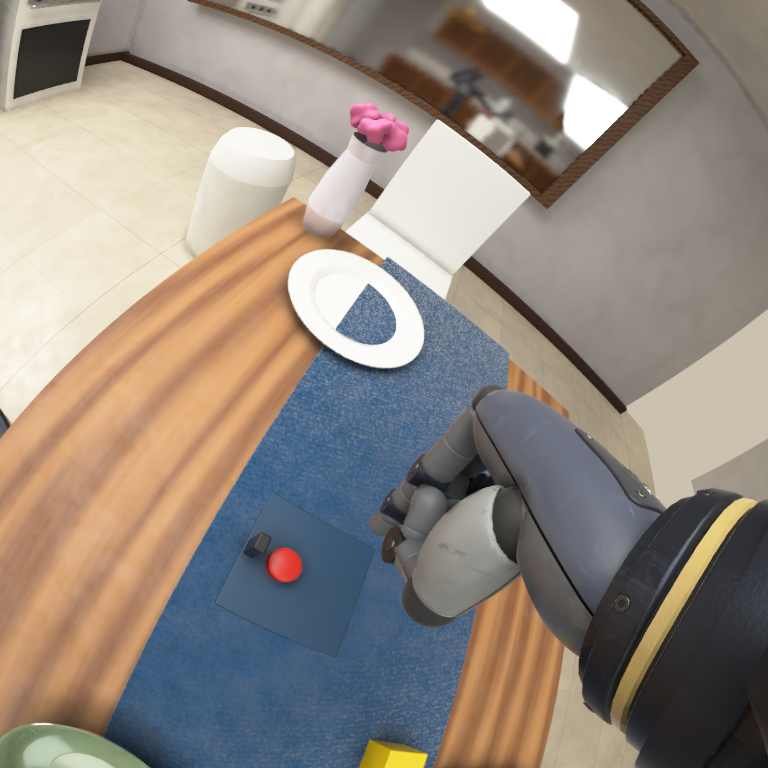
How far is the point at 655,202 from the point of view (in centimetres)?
198.0

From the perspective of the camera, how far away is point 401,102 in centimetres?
211.9

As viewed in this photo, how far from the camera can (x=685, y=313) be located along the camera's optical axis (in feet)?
7.952

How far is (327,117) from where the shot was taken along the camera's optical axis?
2320 millimetres

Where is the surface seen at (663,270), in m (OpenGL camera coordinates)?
(2.270, 0.922, -2.287)

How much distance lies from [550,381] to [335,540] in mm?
2582

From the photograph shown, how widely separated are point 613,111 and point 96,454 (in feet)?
9.555

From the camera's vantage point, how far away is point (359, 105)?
471 millimetres

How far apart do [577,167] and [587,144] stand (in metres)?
0.192

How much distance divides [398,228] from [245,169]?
0.639 meters

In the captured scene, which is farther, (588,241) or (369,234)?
(588,241)

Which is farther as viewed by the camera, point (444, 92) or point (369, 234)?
point (444, 92)

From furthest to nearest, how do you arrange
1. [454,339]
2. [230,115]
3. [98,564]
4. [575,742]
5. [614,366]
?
[614,366] → [230,115] → [575,742] → [454,339] → [98,564]

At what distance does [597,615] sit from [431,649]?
42.2 centimetres

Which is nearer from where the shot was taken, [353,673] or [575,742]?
[353,673]

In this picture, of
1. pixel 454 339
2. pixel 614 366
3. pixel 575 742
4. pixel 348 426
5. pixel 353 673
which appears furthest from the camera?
pixel 614 366

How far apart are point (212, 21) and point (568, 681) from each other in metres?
5.199

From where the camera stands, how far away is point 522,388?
2.607 feet

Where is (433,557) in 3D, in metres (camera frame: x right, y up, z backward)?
(0.014, -0.051, -0.099)

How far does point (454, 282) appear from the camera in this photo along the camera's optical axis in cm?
253.0

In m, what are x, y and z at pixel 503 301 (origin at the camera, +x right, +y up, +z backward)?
(0.977, 0.675, -2.851)

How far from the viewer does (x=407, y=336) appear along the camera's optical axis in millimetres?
632

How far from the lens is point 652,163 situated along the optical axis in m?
1.802
